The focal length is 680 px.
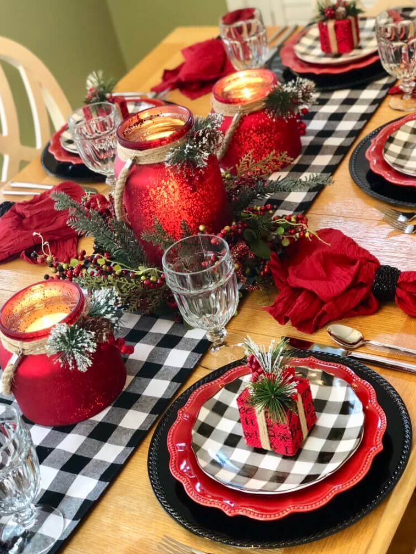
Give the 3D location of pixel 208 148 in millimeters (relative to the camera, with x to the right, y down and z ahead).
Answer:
(0, -172, 910)

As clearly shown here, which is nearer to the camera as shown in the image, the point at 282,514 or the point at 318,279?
the point at 282,514

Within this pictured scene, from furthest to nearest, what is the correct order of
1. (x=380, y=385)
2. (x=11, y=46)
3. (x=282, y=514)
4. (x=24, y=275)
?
(x=11, y=46) → (x=24, y=275) → (x=380, y=385) → (x=282, y=514)

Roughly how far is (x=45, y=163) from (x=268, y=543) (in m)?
1.05

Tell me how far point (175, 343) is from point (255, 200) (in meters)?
0.34

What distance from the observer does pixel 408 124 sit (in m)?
1.18

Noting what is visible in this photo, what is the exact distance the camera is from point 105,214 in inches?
42.1

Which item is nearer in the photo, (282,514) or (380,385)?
(282,514)

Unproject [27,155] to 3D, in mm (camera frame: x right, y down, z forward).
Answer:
(-484, -326, 1825)

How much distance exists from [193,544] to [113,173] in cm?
77

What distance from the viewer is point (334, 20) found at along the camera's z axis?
1.49 m

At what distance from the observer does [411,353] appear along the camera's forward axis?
0.80 metres

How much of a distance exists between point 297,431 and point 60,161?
942 mm

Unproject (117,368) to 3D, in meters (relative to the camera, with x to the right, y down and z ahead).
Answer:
(-0.12, 0.12, 0.86)

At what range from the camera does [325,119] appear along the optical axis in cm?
137

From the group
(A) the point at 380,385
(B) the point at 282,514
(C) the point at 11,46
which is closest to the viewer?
(B) the point at 282,514

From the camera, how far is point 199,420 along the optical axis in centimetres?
76

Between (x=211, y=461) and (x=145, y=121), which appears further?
(x=145, y=121)

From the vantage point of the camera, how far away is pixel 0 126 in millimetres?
2769

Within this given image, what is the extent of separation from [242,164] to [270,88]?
17 cm

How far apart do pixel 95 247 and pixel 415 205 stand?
502 mm

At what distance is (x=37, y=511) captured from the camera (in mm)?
739

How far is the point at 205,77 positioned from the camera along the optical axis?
1.61m
